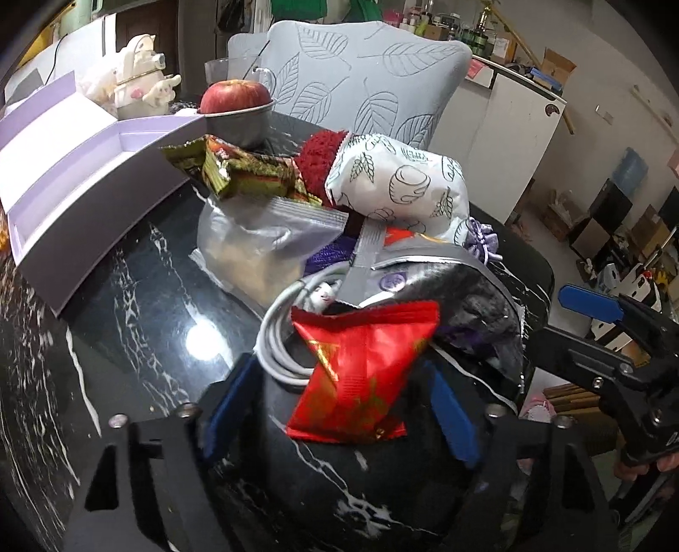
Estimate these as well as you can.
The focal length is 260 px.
Operator: Is the apple at pixel x=234, y=97 nearer to the point the photo was taken from than the leaf-print white bag at pixel x=403, y=183?
Robot: No
Operator: Estimate depth: the black marble table at pixel x=140, y=297.
Robot: 0.132 m
Operator: Compute the depth of the red packet at pixel x=361, y=374 in camera coordinates.
Robot: 0.080 m
Operator: Range to pixel x=301, y=274?
Robot: 0.134 m
